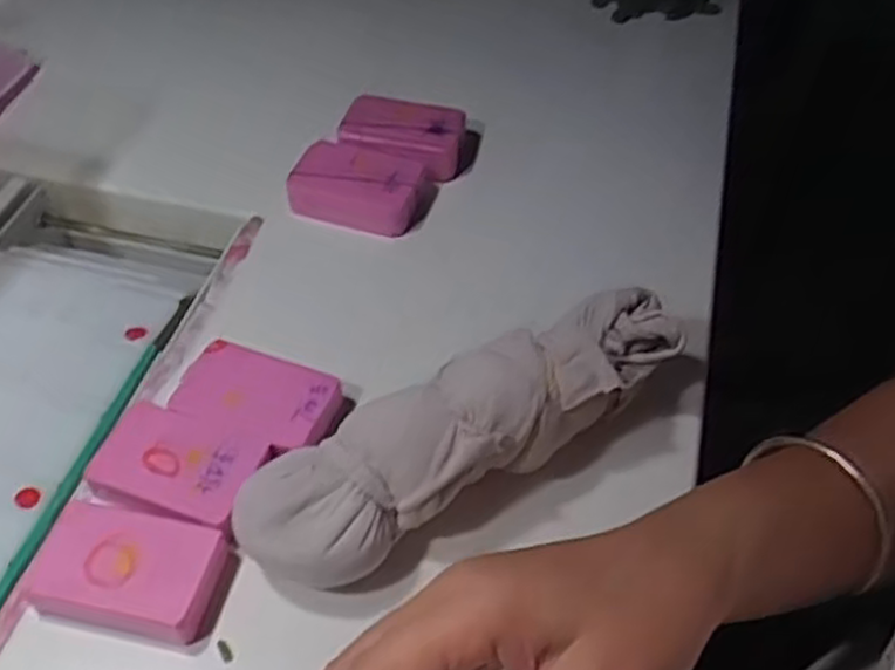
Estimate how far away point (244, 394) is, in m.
0.40
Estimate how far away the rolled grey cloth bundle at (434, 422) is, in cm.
38.2
